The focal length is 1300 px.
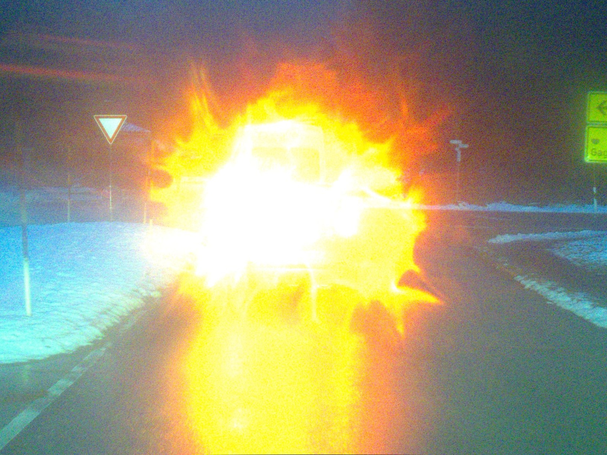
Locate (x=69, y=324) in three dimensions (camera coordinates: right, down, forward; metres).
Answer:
(-2.19, 0.91, 12.18)

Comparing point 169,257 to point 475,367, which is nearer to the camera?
point 475,367

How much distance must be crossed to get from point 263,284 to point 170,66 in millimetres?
18165

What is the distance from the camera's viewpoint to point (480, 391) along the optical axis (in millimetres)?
10074

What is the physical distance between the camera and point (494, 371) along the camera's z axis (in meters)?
11.0

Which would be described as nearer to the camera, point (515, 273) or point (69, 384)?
point (69, 384)

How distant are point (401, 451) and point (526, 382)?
284 cm

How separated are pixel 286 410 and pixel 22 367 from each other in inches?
114

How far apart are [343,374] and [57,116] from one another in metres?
23.4

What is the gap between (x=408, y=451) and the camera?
7.73 m

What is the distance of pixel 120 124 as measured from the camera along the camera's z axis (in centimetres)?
3303

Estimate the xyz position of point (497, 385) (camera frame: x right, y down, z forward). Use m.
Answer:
(1.53, 1.24, 10.26)

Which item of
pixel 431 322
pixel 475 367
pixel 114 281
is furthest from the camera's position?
pixel 114 281

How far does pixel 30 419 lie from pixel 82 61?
2536cm

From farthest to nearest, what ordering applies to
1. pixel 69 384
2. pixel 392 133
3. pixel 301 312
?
pixel 392 133 → pixel 301 312 → pixel 69 384

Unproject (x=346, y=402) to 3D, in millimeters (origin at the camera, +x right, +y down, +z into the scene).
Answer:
(309, 1250, 9369)

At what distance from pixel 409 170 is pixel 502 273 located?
47441 mm

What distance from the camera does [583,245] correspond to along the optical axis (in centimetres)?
2459

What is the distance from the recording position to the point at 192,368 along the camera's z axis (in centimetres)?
1077

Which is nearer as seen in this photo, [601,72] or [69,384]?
[69,384]

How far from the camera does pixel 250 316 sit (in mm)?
15737

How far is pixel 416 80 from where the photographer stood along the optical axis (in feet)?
221

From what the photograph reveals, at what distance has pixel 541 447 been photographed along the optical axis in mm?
7860
